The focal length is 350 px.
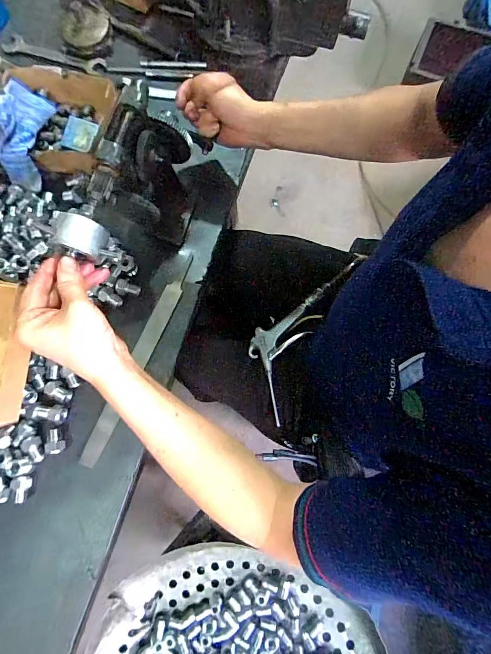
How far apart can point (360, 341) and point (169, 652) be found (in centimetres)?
48.1

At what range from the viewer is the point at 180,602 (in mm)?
448

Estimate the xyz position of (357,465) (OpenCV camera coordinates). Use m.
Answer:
(0.160, 0.198, 0.503)

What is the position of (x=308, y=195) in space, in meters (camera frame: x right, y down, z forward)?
(0.215, -0.448, 1.193)

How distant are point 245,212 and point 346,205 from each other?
0.341 metres

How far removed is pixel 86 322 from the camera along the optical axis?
301 millimetres

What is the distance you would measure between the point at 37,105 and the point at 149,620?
716mm

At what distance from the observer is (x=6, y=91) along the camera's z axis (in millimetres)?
488

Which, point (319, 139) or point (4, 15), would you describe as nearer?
point (319, 139)

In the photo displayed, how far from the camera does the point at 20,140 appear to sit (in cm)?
48.1

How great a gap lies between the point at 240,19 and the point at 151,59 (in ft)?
0.504

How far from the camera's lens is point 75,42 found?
558mm

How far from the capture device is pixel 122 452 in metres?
0.444

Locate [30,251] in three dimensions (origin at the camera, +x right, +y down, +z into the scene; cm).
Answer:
(-28.2, -9.9, 46.1)

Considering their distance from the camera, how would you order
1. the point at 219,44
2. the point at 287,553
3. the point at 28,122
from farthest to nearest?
the point at 219,44 → the point at 28,122 → the point at 287,553

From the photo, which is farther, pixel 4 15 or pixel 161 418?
pixel 4 15

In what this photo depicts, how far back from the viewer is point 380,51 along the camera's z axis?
1.542 m

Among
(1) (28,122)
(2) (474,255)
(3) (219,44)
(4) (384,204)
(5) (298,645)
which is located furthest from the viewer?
(4) (384,204)

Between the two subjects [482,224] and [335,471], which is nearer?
[482,224]

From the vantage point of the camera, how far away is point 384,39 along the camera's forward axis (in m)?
1.508

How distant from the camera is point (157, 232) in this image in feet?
1.615

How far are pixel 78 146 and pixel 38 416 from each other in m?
0.379

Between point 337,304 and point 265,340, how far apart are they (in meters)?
0.134
